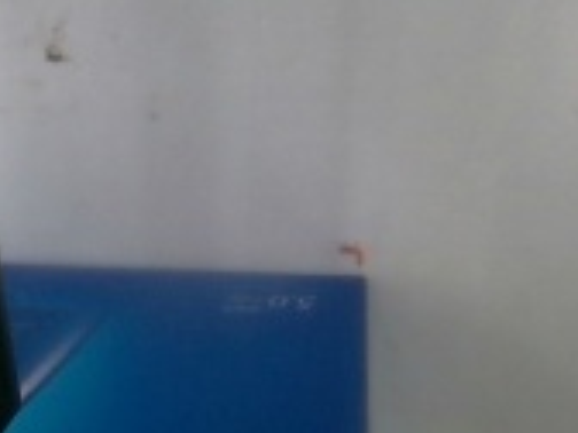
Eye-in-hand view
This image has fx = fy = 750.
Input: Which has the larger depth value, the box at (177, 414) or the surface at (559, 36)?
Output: Between the box at (177, 414) and the surface at (559, 36), the one lying at greater depth is the surface at (559, 36).
